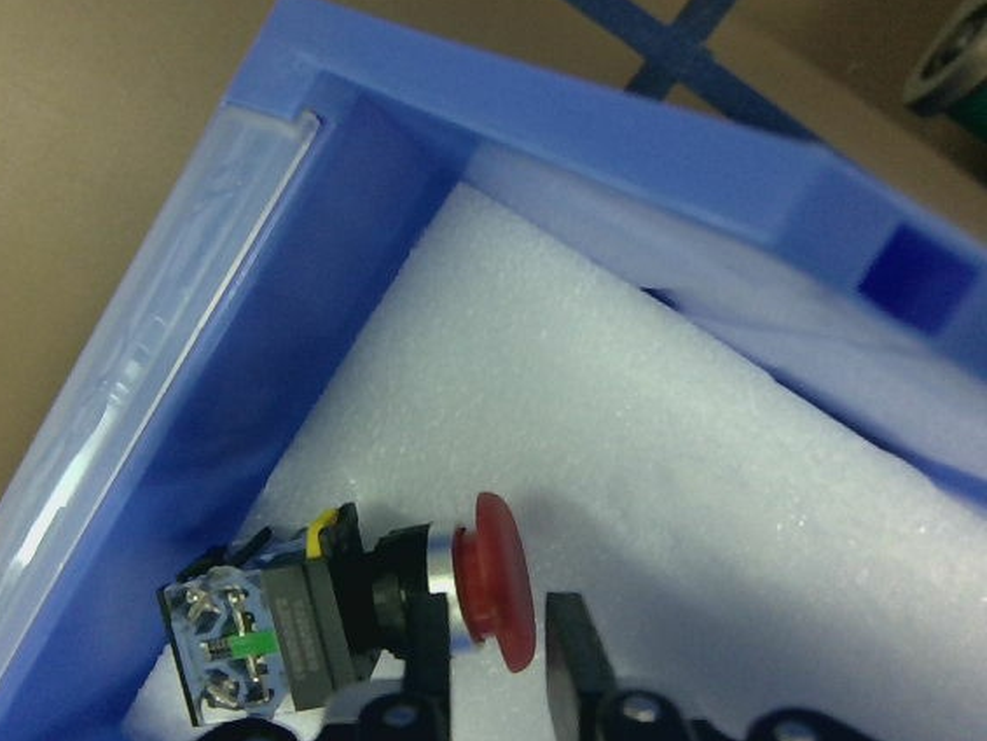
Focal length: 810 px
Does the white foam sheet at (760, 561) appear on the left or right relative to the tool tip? Aligning the TCP with the white foam sheet at (760, 561) requires a shift to the right.
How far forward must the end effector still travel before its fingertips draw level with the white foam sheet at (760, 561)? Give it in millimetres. In the gripper's forward direction, the gap from the tips to the white foam sheet at (760, 561) measures 37 mm.
